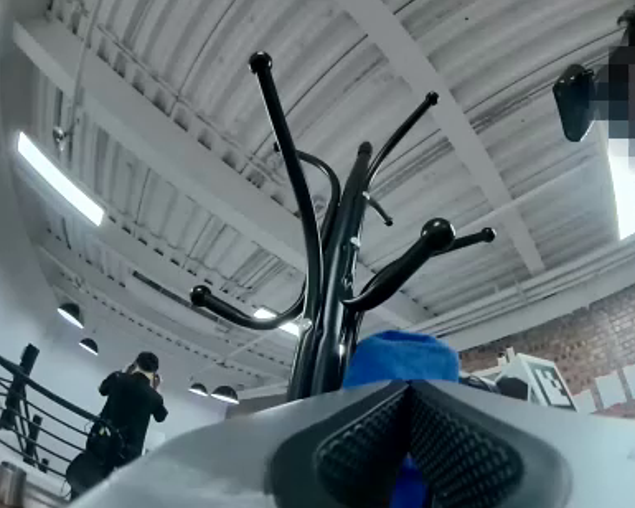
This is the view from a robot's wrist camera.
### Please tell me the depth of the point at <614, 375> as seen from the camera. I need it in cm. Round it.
I'd estimate 97 centimetres.

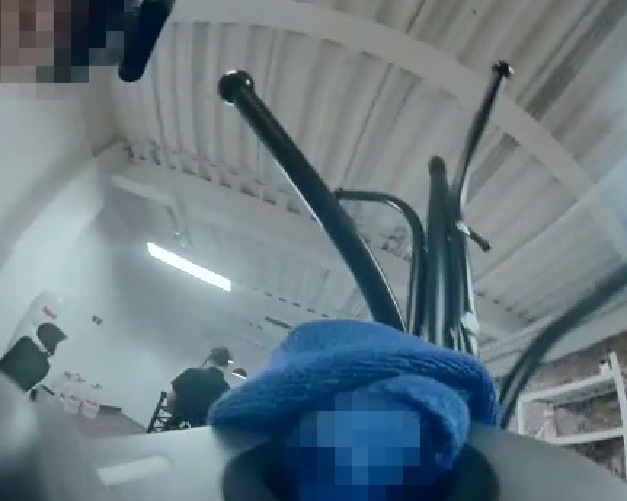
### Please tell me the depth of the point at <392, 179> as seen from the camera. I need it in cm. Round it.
I'd estimate 162 centimetres.

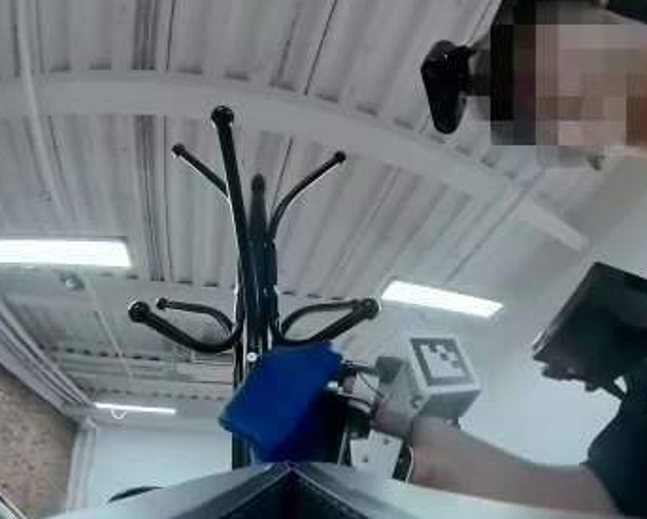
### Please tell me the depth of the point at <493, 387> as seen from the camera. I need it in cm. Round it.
I'd estimate 291 centimetres.

